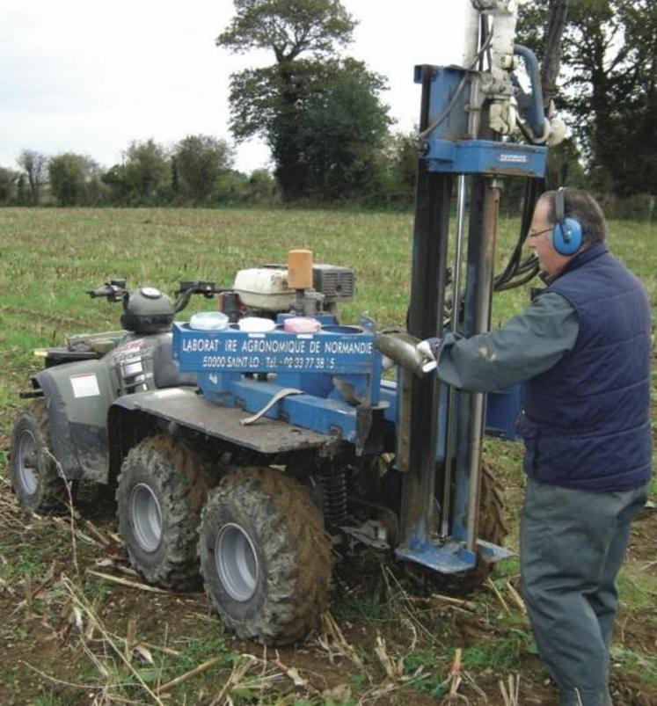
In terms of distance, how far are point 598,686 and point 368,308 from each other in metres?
8.94

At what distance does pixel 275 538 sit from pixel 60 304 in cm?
946

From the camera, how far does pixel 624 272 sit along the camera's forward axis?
11.1ft

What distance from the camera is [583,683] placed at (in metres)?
3.33

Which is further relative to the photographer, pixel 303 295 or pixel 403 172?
pixel 403 172

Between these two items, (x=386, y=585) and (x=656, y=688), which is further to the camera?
(x=386, y=585)

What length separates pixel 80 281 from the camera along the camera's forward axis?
14.9m

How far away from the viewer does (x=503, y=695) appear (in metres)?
3.52

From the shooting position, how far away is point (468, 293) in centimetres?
386

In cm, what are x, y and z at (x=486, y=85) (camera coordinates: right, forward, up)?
(60, 368, 101)

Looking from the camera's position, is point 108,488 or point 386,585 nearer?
point 386,585

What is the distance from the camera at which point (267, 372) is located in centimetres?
404

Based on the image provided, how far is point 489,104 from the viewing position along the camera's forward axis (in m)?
3.73

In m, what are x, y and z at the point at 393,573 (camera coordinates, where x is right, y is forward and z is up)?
(0.30, 4.53, -1.03)

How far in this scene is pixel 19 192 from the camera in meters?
58.7

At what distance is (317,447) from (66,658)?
132 centimetres

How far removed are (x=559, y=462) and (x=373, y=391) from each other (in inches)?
35.3

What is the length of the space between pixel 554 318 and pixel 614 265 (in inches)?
14.1

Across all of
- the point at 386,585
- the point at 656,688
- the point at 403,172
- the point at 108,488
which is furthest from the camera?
the point at 403,172

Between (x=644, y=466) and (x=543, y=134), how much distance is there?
1375mm

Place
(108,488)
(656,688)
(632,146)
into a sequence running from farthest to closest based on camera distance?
(632,146) → (108,488) → (656,688)

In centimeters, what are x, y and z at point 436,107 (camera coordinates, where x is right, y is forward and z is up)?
(41, 372, 94)

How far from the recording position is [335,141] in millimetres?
47875
